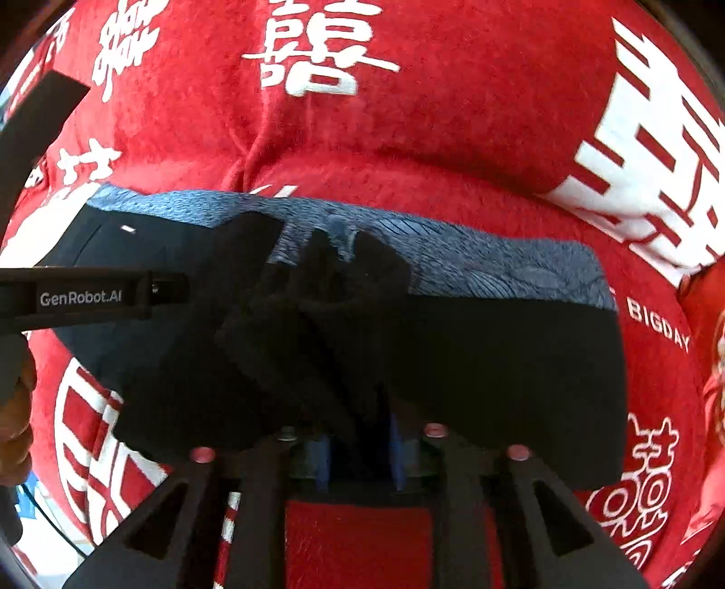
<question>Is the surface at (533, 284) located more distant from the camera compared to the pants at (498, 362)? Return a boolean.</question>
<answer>true</answer>
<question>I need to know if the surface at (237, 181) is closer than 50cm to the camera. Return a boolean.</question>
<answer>true</answer>
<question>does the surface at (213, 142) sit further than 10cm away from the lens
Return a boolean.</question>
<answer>true</answer>
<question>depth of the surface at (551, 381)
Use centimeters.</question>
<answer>about 12.6cm</answer>
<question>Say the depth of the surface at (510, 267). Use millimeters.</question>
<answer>about 176mm</answer>
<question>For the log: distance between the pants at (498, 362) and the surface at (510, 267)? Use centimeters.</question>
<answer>about 7.6cm</answer>
